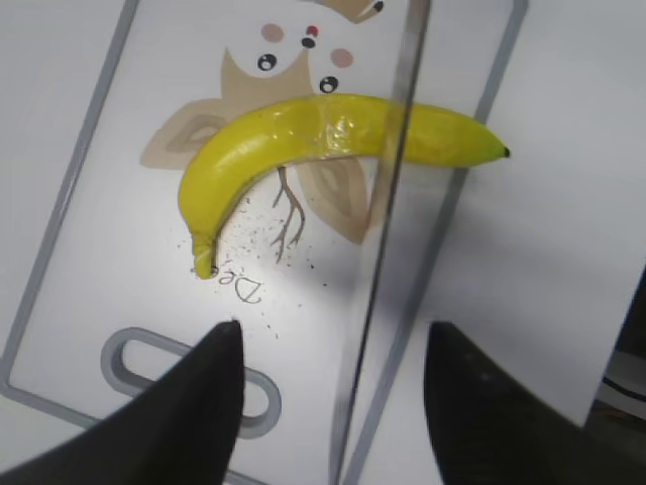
Q1. How far is the banana located at column 324, row 126 from the end effector fingertips in cm?
A1. 17.0 cm.

Q2. Say the depth of the blade located at column 394, row 143. Answer in cm.
A2. Somewhere near 26.4 cm.

Q3. How far should the fingers shift up or down, in the wrist frame, to be in line with the blade located at column 394, row 143 in cm?
A3. 2.2 cm up in the wrist view.

Q4. How far is the blade located at column 394, row 143 displaced sideways from the gripper fingers in cm?
A4. 3.3 cm right or so.

